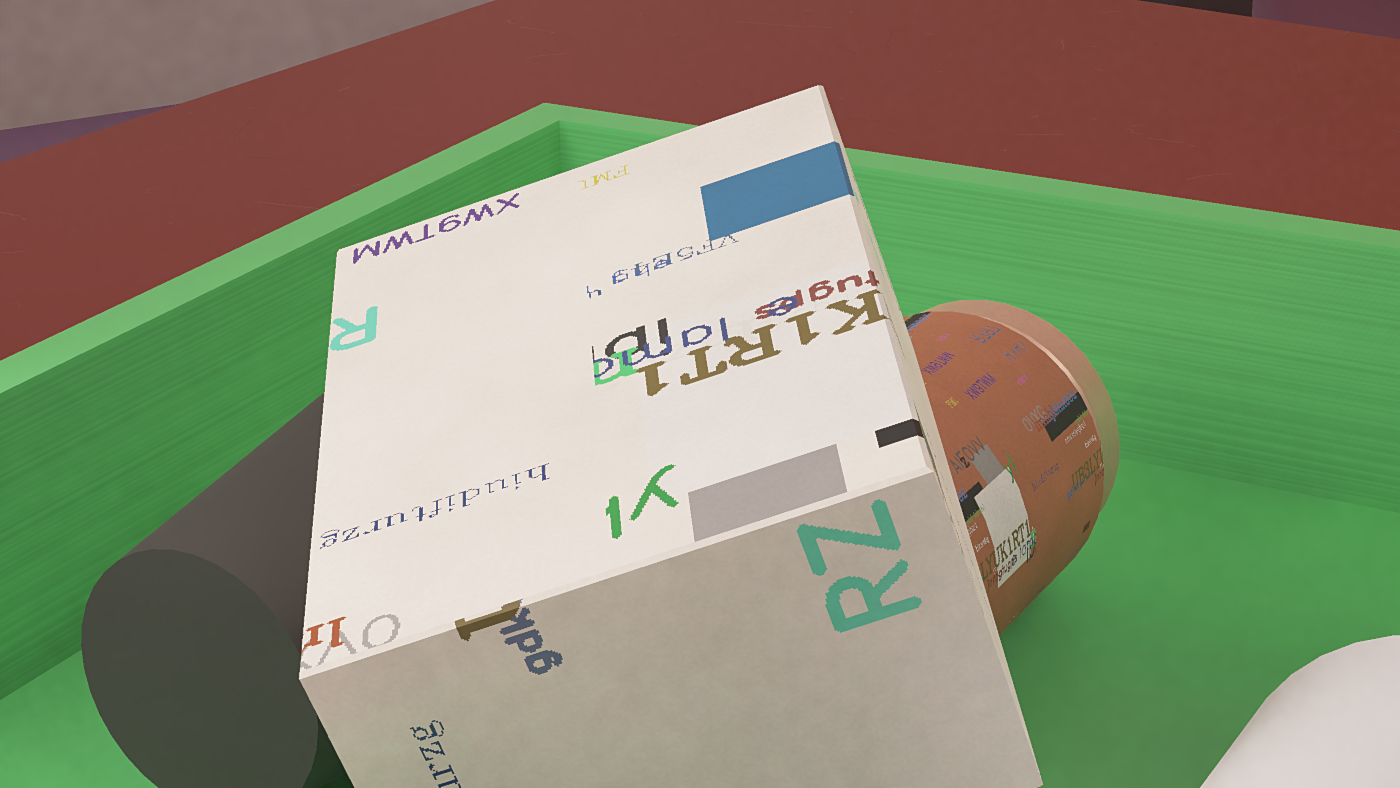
Operator: So how far away from us is the box located at 647,492 in this picture?
Robot: 0.429 meters
Operator: If I drew a straight line from the surface at 535,554 to the box located at 647,492, how long would it be?
Robot: 0.020 meters
Operator: The surface at 535,554 and the surface at 549,284: which of them is farther from the lens?
Robot: The surface at 549,284
Operator: Looking at this photo, what's the depth of the surface at 296,686?
Robot: 0.538 meters
Operator: distance from camera to the surface at 1312,753?
Robot: 0.418 meters
Operator: How much greater is the camera distance to the surface at 1041,79 than to the surface at 95,571?
Robot: 0.463 meters
